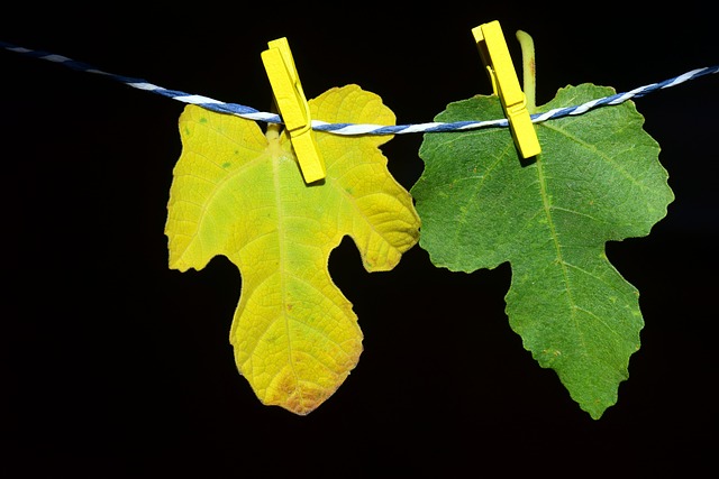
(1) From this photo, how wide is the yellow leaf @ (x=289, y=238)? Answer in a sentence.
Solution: I'd estimate 2.4 inches.
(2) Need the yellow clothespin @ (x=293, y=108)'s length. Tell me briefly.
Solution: Maybe 1.3 inches.
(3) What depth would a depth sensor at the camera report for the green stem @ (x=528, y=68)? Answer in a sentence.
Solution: That's 10.4 inches.
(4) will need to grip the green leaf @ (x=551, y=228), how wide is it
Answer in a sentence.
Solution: It measures about 2.4 inches.
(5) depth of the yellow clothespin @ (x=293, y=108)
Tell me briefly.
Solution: About 9.9 inches from the camera.
